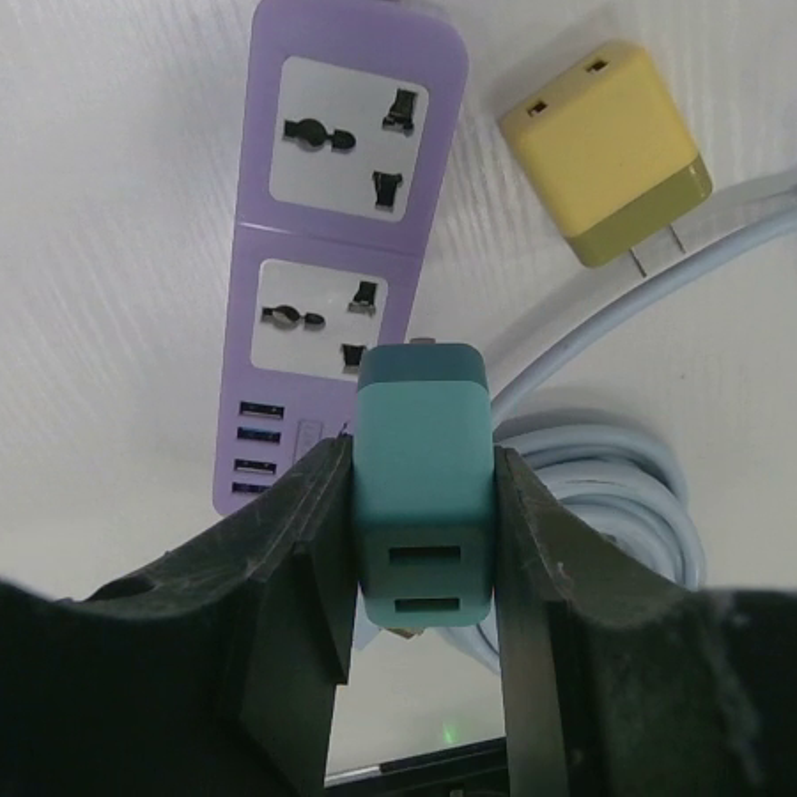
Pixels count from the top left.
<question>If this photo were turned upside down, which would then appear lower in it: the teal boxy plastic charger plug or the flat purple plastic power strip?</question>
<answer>the flat purple plastic power strip</answer>
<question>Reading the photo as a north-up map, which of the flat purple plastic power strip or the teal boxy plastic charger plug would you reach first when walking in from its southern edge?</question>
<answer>the teal boxy plastic charger plug</answer>
